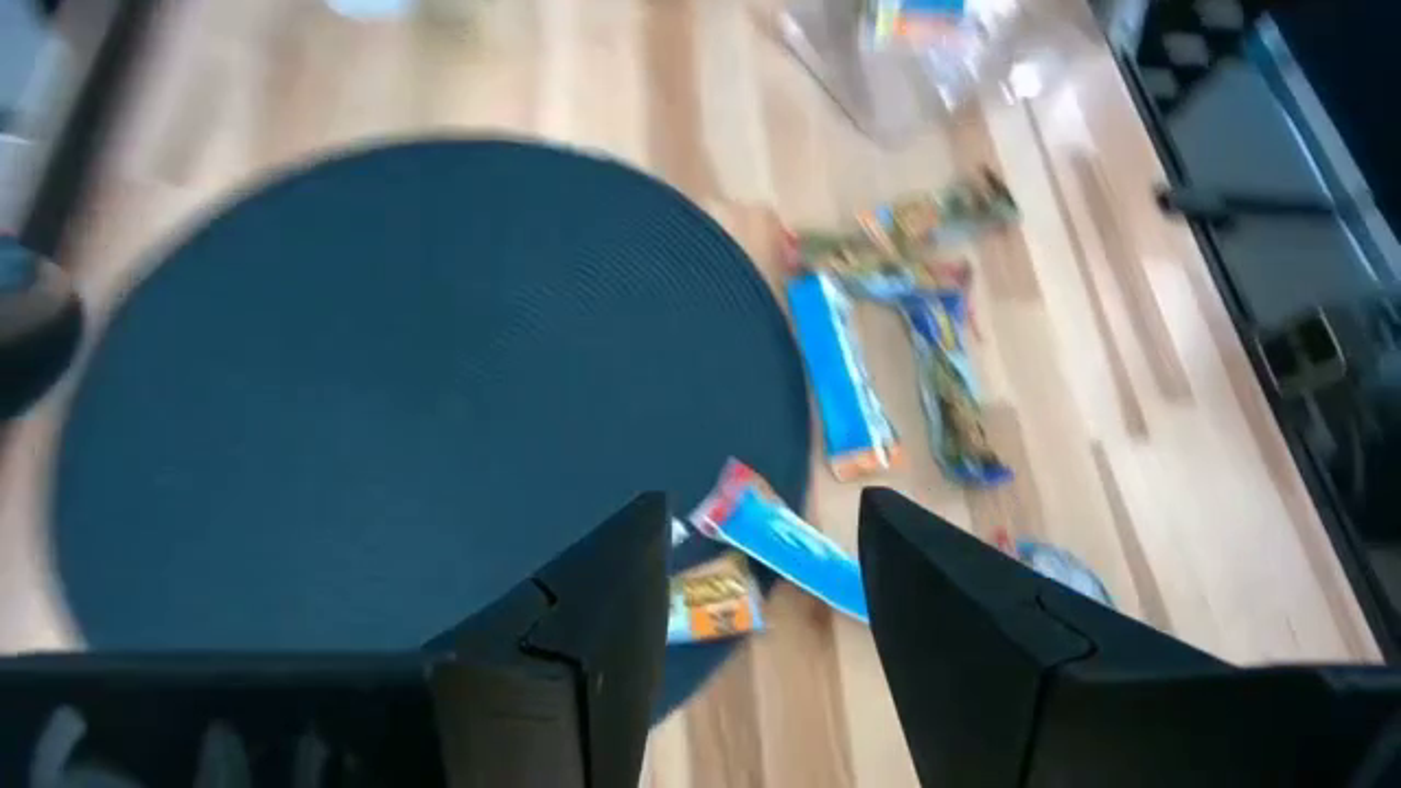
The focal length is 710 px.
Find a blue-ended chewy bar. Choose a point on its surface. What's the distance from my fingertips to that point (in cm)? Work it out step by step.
Where the fingertips would meet: pixel (771, 525), depth ≈ 11.0 cm
Blue-ended chewy bar: pixel (859, 436), depth ≈ 39.0 cm
Ahead = object depth - fingertip depth = 39.0 - 11.0 = 28.0 cm
Right of the fingertips ≈ 7.4 cm
Down from the fingertips ≈ 0.0 cm
Distance = sqrt(ahead^2 + right^2 + down^2) = sqrt(28.0^2 + 7.4^2 + 0.0^2) = 29.0 cm
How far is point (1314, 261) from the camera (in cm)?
51.8
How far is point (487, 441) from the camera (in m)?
0.37
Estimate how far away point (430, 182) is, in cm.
43.9
